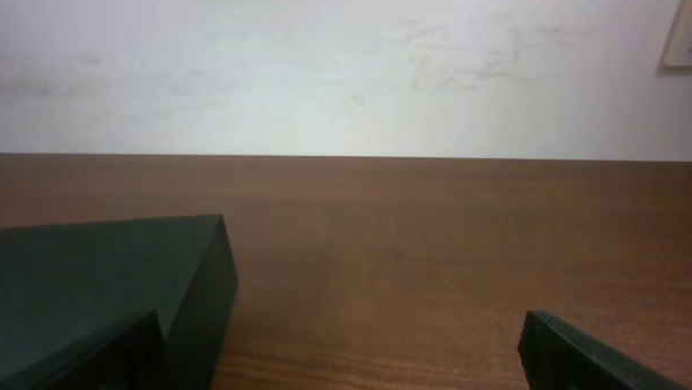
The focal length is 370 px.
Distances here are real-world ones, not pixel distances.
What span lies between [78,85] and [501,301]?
2.457 ft

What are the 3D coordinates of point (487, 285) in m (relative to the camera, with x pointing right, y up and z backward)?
(0.133, -0.085, -0.351)

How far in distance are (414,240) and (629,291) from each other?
7.88 inches

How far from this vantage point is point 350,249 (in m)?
0.409

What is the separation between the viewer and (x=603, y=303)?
0.325 m

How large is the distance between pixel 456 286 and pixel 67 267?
322mm

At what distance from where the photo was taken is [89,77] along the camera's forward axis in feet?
2.092

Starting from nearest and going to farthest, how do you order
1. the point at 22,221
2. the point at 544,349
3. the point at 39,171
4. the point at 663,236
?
the point at 544,349 → the point at 663,236 → the point at 22,221 → the point at 39,171

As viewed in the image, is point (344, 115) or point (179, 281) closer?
point (179, 281)

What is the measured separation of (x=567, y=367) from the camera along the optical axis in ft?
0.251

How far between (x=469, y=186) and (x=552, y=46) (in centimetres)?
22.5

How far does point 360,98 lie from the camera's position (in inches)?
23.22

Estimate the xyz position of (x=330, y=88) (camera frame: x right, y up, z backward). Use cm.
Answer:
(-2.4, 16.9, -59.0)

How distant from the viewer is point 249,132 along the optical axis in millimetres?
644

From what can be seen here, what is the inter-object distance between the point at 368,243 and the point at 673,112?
485 mm

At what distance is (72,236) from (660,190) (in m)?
0.667

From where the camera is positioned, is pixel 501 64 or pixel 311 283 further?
pixel 501 64

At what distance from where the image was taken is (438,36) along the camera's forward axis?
530mm

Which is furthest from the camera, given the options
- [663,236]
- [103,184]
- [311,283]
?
[103,184]

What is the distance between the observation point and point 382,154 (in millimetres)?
628

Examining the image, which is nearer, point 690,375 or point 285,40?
point 690,375

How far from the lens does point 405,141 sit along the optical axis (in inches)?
24.07

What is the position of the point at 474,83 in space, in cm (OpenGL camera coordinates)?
(19.2, 16.6, -55.2)
